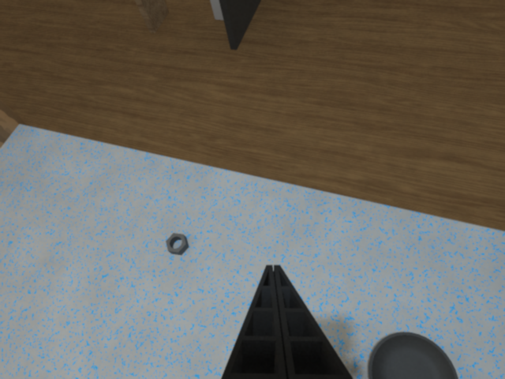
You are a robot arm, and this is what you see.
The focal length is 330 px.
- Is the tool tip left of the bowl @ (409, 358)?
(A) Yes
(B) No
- (A) Yes
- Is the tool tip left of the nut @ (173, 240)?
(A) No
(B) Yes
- (A) No
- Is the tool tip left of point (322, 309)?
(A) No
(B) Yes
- (B) Yes
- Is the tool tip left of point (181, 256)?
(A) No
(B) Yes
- (A) No
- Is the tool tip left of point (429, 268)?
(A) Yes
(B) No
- (A) Yes
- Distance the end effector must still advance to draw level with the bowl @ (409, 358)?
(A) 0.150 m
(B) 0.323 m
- (A) 0.150 m
